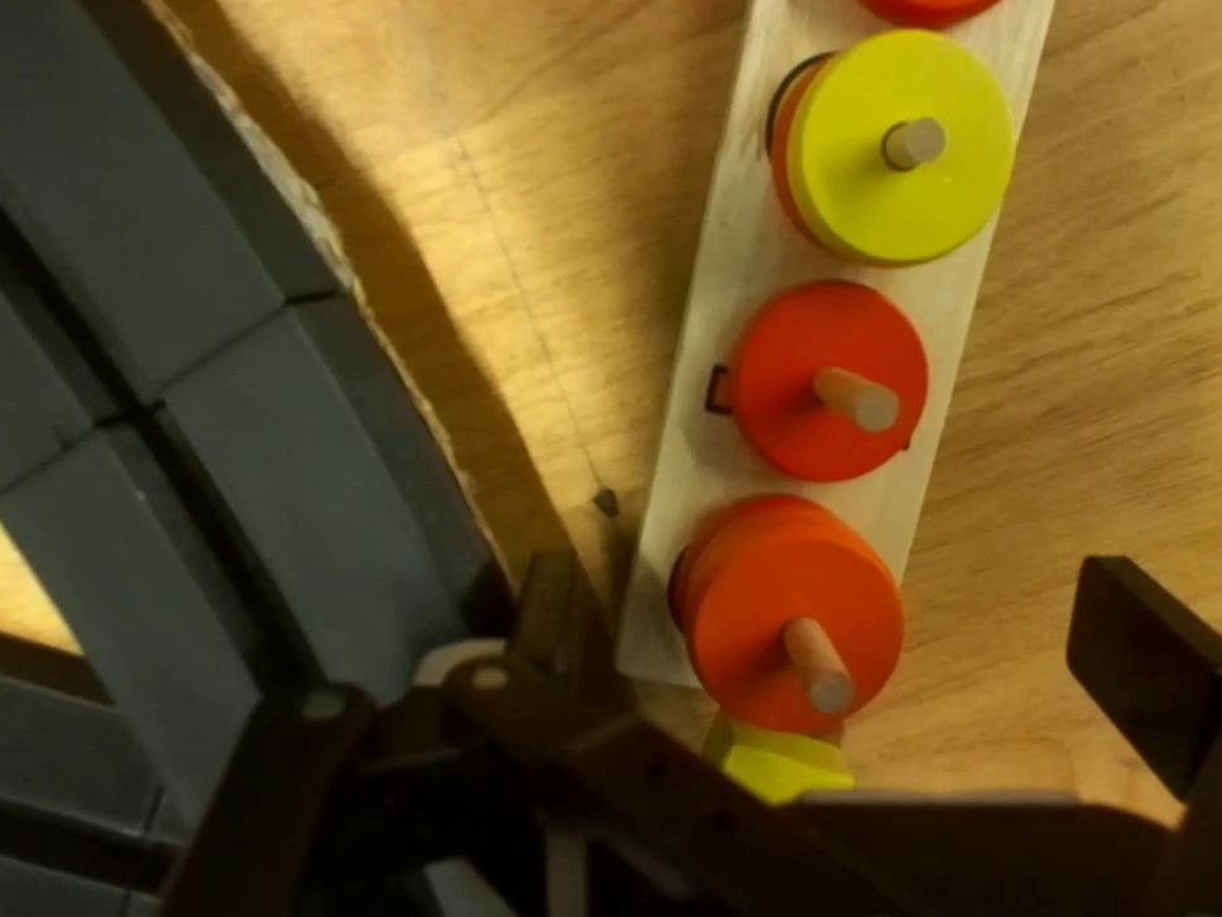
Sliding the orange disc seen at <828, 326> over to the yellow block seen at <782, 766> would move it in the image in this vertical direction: down.
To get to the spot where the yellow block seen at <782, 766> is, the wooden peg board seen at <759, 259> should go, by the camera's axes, 5 mm right, 95 mm down and 3 mm forward.
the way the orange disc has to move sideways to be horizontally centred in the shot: left.
